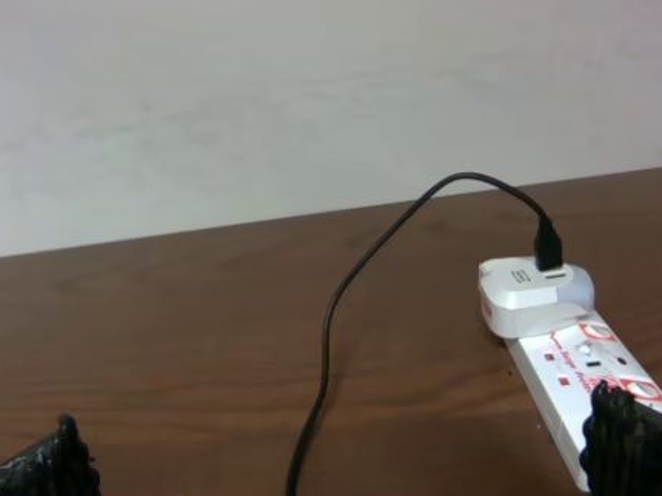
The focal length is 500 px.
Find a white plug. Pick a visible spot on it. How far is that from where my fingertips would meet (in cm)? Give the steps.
Where the fingertips would meet: at (320, 458), depth ≈ 9.5 cm
White plug: at (533, 301), depth ≈ 32.1 cm
Ahead = object depth - fingertip depth = 32.1 - 9.5 = 22.6 cm
Right of the fingertips ≈ 13.6 cm
Down from the fingertips ≈ -1.8 cm
Total distance = sqrt(ahead^2 + right^2 + down^2) = sqrt(22.6^2 + 13.6^2 + (-1.8)^2) = 26.4 cm
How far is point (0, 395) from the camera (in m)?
0.41
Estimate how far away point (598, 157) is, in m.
0.58
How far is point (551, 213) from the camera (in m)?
0.53
